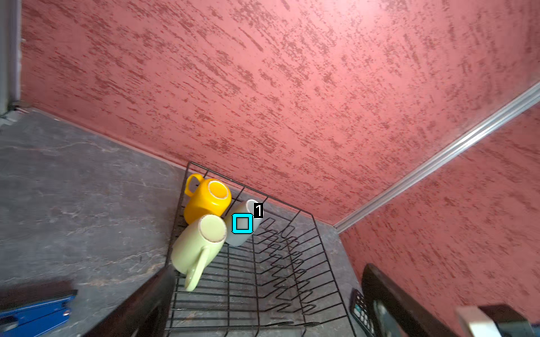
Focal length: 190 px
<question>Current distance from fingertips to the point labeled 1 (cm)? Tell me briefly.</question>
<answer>Around 36.9 centimetres, I'd say.</answer>
